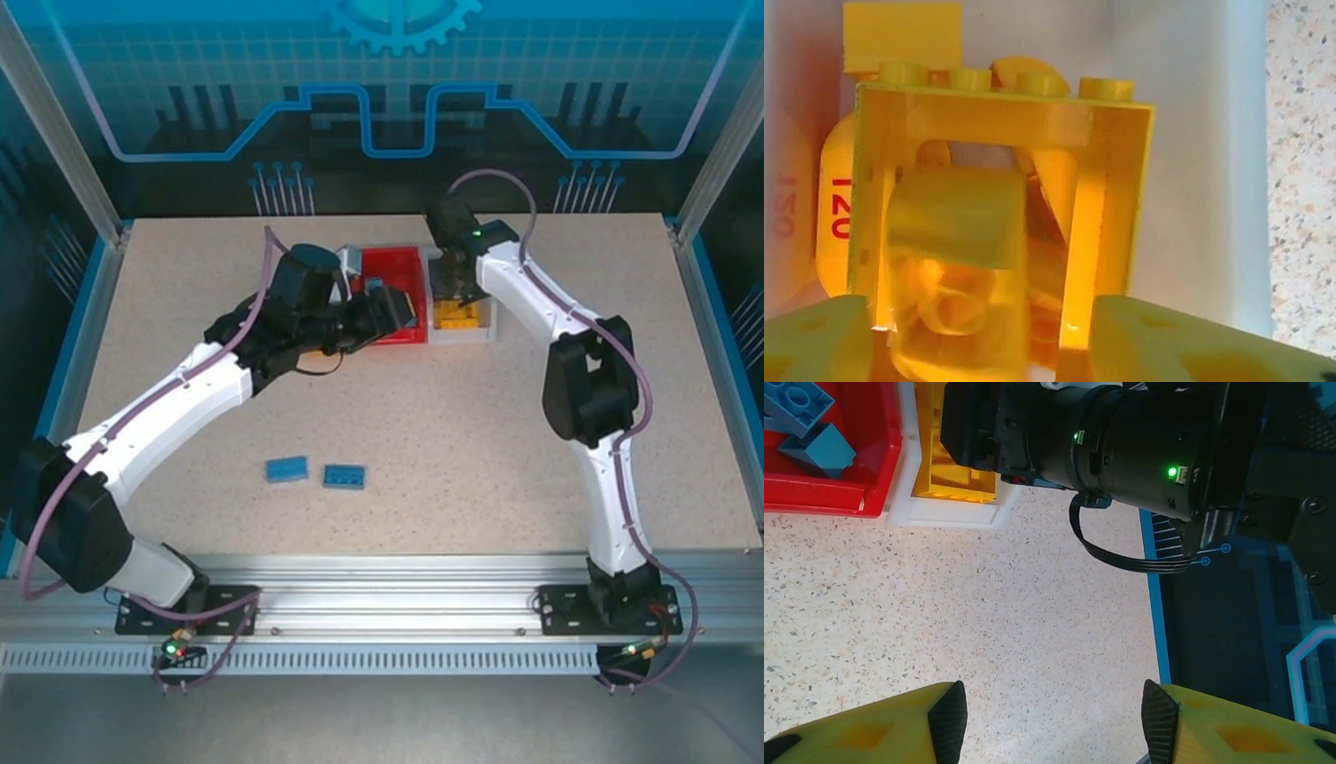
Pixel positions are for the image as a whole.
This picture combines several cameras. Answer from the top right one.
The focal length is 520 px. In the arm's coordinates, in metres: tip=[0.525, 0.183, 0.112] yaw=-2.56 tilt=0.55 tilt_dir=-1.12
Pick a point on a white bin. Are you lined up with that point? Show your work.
White bin: at (1183, 4)
Going straight down, the gripper lands at: (968, 280)
Gap right in the picture ≈ 0.057 m
Gap up in the picture ≈ 0.070 m
Picture right, in the arm's axes = (cos(yaw), sin(yaw)) = (cos(-2.56), sin(-2.56)) = (-0.836, -0.549)
Picture up, in the arm's axes = (-sin(yaw), cos(yaw)) = (0.549, -0.836)
Move = gap right × picture right + gap up × picture up = 0.057 × (-0.836, -0.549) + 0.070 × (0.549, -0.836) = (-0.009, -0.090) m
Goal = tip + move = (0.525, 0.183) + (-0.009, -0.090) = (0.516, 0.093) m
Distance to move = √((-0.009)² + (-0.090)²) = 0.090 m
Lined up (within 0.02 m)? 0.090 ≥ 0.02, so no
